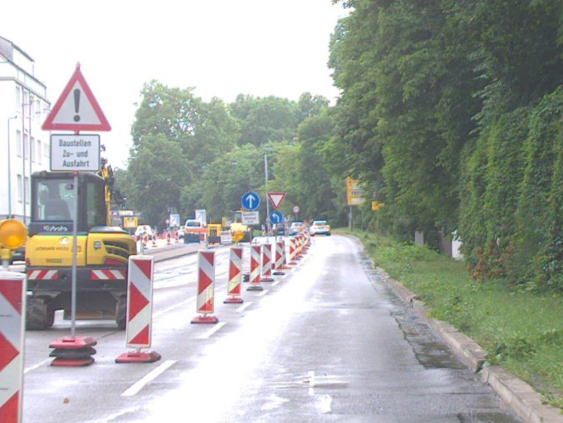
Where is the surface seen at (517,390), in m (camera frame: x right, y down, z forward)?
(2.25, 1.69, 22.00)

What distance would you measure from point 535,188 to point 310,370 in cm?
3033

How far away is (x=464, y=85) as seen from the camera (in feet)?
219

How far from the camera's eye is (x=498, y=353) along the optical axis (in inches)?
1051

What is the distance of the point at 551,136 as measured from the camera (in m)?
51.1

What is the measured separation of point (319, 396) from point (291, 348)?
804 centimetres

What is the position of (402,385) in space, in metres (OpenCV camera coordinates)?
(1.20, 1.72, 23.06)

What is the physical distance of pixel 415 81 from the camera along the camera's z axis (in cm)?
7097

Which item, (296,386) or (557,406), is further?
(296,386)

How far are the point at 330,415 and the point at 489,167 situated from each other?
4793cm

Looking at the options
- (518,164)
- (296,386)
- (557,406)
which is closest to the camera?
(557,406)

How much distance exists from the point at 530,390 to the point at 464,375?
4.01 meters

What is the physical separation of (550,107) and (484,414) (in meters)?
36.8

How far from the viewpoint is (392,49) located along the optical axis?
7391 centimetres

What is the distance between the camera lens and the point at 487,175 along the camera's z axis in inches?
2648

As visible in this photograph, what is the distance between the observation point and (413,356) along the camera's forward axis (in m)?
28.3

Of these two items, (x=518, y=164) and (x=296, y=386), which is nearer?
(x=296, y=386)

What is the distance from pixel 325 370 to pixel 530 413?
6.05m

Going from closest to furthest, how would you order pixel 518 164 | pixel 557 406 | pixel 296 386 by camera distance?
1. pixel 557 406
2. pixel 296 386
3. pixel 518 164

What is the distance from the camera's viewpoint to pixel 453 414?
1943 centimetres

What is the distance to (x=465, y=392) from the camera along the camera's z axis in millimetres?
22031

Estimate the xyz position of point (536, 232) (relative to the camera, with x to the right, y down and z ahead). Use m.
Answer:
(5.43, 0.44, 49.48)
